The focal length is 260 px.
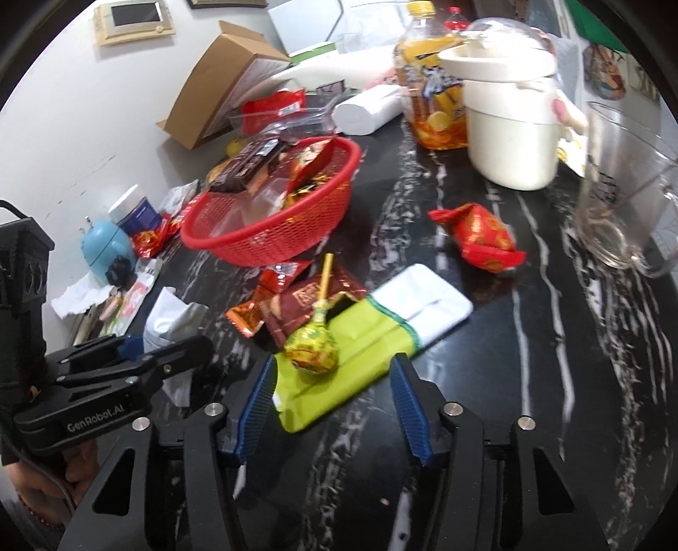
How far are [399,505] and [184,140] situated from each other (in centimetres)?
59.2

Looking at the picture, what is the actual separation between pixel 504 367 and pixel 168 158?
0.657m

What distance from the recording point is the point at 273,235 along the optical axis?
174 millimetres

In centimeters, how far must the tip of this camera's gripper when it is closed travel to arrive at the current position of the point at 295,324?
4.1

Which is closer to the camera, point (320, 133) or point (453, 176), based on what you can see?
point (453, 176)

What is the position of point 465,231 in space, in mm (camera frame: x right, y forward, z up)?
(81, 144, 36)

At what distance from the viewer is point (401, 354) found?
0.114 m

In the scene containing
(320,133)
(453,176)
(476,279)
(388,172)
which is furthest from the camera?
(320,133)

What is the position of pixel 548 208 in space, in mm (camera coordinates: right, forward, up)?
(194, 168, 73)

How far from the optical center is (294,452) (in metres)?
0.124

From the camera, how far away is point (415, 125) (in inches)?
10.24

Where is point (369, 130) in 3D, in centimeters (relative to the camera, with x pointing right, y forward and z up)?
(5.7, 35.2, 24.9)

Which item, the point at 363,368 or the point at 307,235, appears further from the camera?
the point at 307,235

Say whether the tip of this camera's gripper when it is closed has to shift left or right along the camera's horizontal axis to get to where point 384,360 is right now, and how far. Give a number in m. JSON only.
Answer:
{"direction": "right", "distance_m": 0.026}

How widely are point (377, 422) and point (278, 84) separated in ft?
2.030

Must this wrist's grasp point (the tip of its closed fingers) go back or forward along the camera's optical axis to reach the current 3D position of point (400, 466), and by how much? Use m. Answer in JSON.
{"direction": "back", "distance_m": 0.025}

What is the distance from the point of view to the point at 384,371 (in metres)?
0.134

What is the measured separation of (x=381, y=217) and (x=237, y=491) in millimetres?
235

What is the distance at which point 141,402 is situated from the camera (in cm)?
9.0

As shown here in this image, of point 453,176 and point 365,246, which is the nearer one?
point 365,246

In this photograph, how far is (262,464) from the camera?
12.3 cm

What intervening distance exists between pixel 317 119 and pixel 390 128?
0.128 meters

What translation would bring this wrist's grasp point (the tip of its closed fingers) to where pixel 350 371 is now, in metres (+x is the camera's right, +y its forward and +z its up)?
(0.008, 0.007, -0.008)

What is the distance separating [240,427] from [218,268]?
213 mm

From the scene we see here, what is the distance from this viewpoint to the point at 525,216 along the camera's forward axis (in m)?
0.172

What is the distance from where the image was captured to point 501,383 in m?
0.111

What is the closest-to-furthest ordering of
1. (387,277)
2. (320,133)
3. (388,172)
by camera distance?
(387,277) → (388,172) → (320,133)
